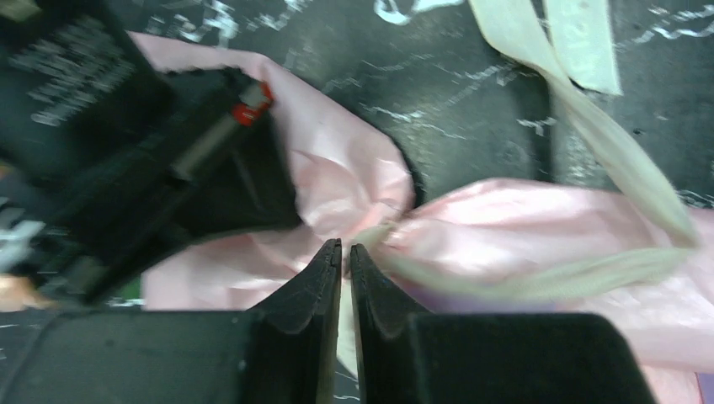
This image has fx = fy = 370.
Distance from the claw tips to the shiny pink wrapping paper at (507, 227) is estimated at 0.065 m.
